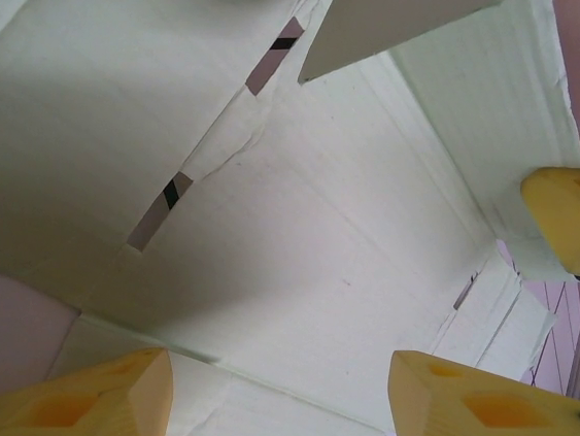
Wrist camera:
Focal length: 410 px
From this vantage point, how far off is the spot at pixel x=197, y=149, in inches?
Around 3.9 in
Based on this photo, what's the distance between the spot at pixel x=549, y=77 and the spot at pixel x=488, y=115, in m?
Around 0.023 m
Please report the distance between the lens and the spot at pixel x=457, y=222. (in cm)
Around 17.7 cm
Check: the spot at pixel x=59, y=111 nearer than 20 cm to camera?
Yes
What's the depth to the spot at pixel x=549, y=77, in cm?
Around 11.0 cm
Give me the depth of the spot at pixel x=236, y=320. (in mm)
Around 116 mm
